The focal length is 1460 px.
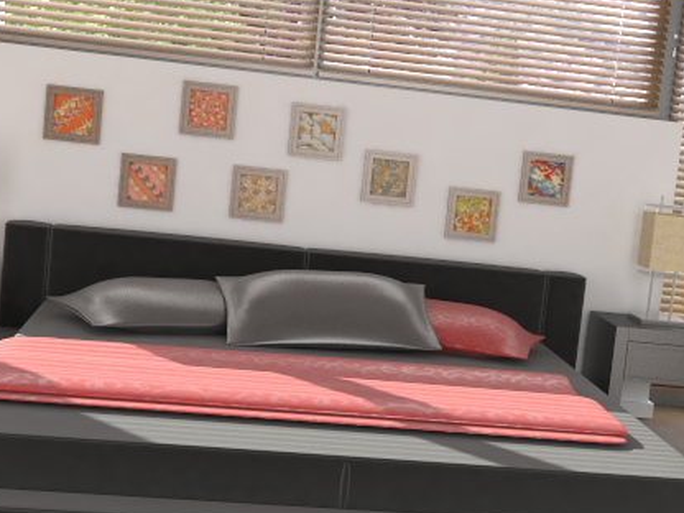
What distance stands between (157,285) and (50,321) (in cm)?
36

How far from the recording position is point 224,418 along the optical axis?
3687mm

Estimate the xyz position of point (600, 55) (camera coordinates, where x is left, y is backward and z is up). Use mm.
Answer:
(-1063, -5939, 828)

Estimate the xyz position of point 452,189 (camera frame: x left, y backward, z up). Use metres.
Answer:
(-0.43, -5.66, 0.26)

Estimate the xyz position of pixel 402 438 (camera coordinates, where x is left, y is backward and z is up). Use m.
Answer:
(-0.15, -3.65, -0.46)

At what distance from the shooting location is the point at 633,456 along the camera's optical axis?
3679 mm

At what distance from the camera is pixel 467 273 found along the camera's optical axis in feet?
18.1

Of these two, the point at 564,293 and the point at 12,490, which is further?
the point at 564,293

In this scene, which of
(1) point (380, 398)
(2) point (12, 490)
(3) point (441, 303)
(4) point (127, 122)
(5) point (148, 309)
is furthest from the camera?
(4) point (127, 122)

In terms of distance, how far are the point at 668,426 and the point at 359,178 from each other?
1567mm

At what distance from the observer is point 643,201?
5731mm

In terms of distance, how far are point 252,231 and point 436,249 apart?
0.71m

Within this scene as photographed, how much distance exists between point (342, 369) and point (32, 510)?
53.1 inches

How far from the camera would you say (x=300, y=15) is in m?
5.84

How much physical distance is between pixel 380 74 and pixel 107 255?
1.32 metres

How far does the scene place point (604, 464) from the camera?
3.55 metres

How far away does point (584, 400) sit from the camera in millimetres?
4117

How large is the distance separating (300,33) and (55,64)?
96 centimetres

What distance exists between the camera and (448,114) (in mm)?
5634

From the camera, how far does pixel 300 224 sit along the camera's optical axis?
5.64m

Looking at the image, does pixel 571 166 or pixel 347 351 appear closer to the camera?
pixel 347 351

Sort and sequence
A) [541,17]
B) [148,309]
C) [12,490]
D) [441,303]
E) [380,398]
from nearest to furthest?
1. [12,490]
2. [380,398]
3. [148,309]
4. [441,303]
5. [541,17]

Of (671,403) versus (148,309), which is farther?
(671,403)
